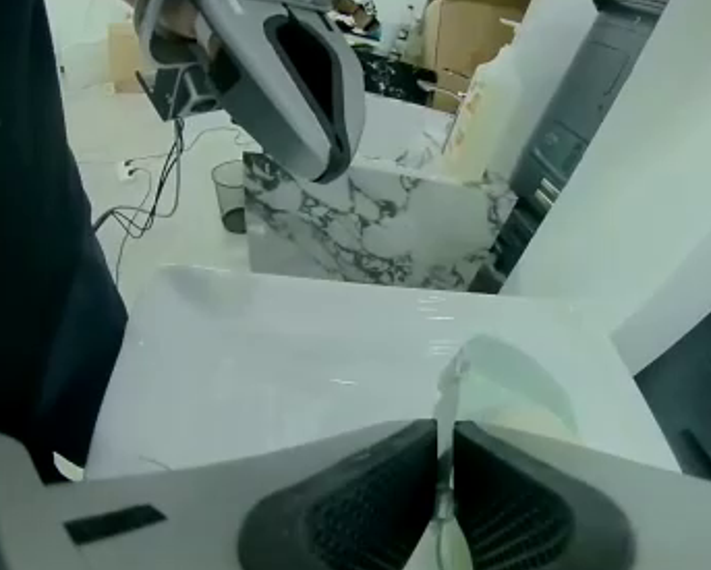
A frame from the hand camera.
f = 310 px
**Question:** Pixel column 299, row 171 or pixel column 237, row 413: which one is nearer the camera?
[1] pixel column 299, row 171 [2] pixel column 237, row 413
**Answer:** 1

**Question:** Give the depth of pixel column 608, row 40 relative to the camera.
[1] 128mm [2] 1015mm [3] 256mm [4] 510mm
**Answer:** 4

**Question:** Of pixel column 264, row 440 and pixel column 353, row 258, which one is farther from the camera?
[1] pixel column 264, row 440 [2] pixel column 353, row 258
**Answer:** 2

**Question:** Depth to pixel column 390, row 415, please.
[1] 254mm [2] 359mm [3] 179mm
**Answer:** 1

**Question:** Pixel column 415, row 413 — depth?
[1] 124mm [2] 29mm [3] 257mm [4] 60mm
**Answer:** 3

